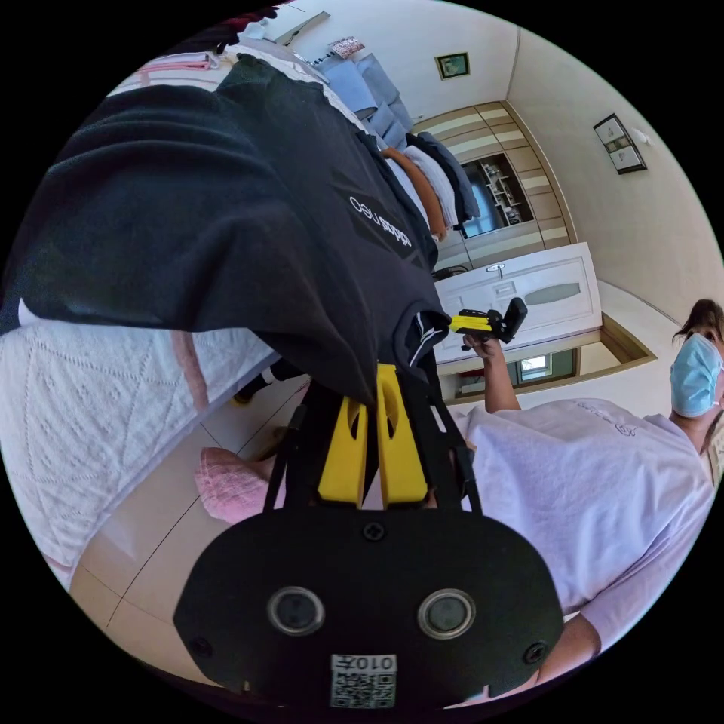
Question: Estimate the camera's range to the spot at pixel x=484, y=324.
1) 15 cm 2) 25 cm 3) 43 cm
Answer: 3) 43 cm

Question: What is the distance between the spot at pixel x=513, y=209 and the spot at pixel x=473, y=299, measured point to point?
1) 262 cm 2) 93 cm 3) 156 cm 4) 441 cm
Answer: 1) 262 cm

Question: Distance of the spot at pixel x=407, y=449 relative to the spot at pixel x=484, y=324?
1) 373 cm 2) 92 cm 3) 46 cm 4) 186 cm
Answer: 3) 46 cm

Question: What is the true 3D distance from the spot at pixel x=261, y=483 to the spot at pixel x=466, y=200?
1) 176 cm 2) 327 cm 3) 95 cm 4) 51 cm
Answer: 3) 95 cm

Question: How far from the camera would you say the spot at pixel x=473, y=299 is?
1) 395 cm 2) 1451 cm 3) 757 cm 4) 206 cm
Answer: 4) 206 cm

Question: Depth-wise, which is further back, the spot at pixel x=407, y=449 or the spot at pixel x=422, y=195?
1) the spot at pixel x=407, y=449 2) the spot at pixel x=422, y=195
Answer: 2) the spot at pixel x=422, y=195

